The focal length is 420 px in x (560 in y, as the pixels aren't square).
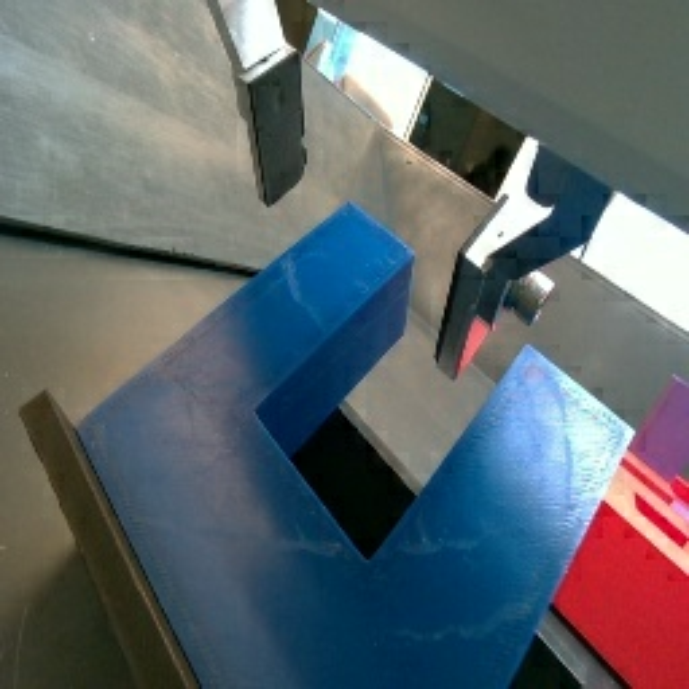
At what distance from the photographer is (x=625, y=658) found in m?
0.200

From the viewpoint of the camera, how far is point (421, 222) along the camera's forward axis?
587 millimetres

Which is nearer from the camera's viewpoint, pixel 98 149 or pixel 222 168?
pixel 98 149

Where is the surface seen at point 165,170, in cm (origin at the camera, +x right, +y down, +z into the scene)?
(-11.9, -9.0, 28.9)

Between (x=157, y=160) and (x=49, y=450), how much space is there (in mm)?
234

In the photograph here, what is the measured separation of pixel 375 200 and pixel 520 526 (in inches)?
18.68

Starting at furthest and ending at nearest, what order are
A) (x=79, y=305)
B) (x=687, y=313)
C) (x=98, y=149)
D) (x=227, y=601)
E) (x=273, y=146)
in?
(x=687, y=313)
(x=98, y=149)
(x=273, y=146)
(x=79, y=305)
(x=227, y=601)

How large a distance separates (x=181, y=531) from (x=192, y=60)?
1.057 feet

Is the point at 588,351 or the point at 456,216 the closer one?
the point at 588,351

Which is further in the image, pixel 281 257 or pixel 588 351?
pixel 588 351

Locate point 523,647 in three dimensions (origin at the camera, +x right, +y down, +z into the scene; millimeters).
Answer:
(50, 61, 111)

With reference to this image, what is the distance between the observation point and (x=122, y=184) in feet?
0.855

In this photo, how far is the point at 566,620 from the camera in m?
0.214

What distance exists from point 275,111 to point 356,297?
0.124 meters

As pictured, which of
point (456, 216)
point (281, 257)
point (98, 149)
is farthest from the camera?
point (456, 216)

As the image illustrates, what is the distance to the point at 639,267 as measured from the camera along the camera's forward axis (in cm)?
122.1

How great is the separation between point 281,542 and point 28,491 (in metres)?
0.086

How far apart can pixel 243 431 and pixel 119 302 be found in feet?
0.398

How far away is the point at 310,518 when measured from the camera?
0.091m

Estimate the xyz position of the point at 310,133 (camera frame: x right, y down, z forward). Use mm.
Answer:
(-29, -174, 460)

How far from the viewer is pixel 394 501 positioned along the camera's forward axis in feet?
0.426

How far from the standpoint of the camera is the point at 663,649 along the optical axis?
19.2 centimetres

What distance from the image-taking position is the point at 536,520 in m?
0.135
